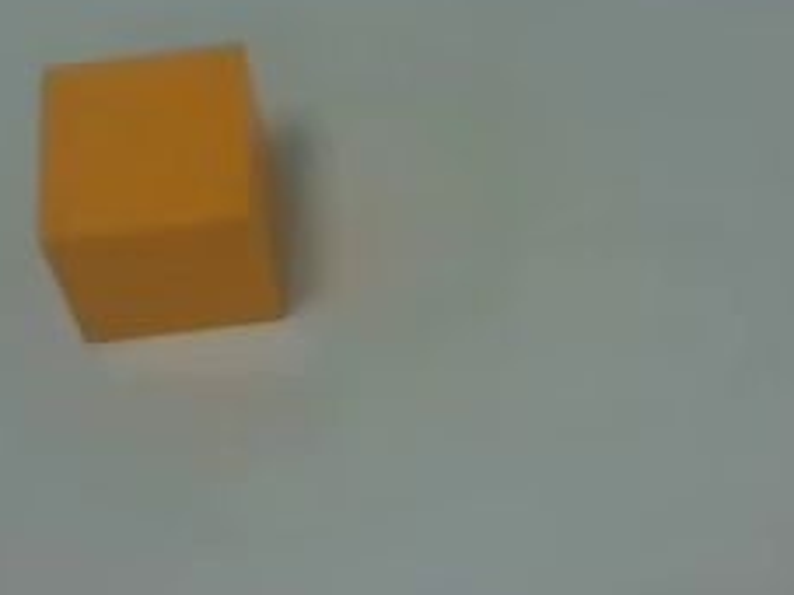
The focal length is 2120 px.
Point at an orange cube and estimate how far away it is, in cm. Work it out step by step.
Location: (162, 194)
Edges: (140, 57), (172, 332)
Apparent size = √((172 - 140)² + (332 - 57)²) = 277 px
Actual size ≈ 4.6 cm
Depth = focal length · actual size / apparent size = 2120 · 4.6 / 277 = 35.2 cm
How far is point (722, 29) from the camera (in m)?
0.382
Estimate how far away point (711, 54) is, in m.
0.379
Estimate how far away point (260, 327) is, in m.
0.355
